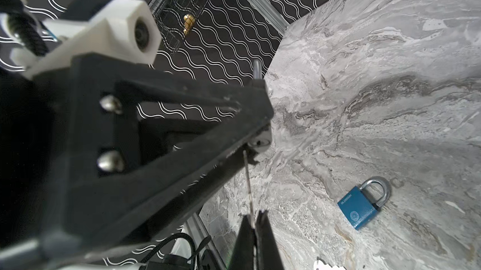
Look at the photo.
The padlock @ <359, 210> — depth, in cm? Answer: The depth is 23.3 centimetres.
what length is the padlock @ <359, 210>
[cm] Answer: My estimate is 6.5 centimetres.
